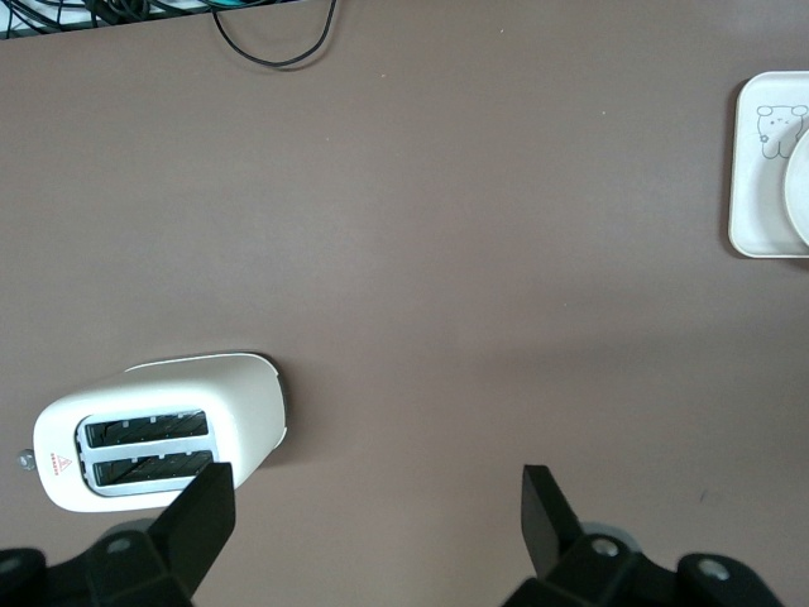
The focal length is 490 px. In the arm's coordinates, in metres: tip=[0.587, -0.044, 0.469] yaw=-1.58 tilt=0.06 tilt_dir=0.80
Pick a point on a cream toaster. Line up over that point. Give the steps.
Cream toaster: at (153, 430)
Where the gripper would land: (415, 339)
Offset right in the image ≈ -0.280 m
Offset up in the image ≈ -0.082 m
Image right, in the arm's axes = (cos(yaw), sin(yaw)) = (cos(-1.58), sin(-1.58)) = (-0.009, -1.000)
Image up, in the arm's axes = (-sin(yaw), cos(yaw)) = (1.000, -0.009)
Move = offset right · image right + offset up · image up = -0.280 · (-0.009, -1.000) + (-0.082) · (1.000, -0.009) = (-0.079, 0.281) m
New position = tip + move = (0.587, -0.044) + (-0.079, 0.281) = (0.508, 0.237) m
Length of the move = √((-0.079)² + 0.281²) = 0.292 m
Lined up already (within 0.02 m)? 0.292 ≥ 0.02, so no
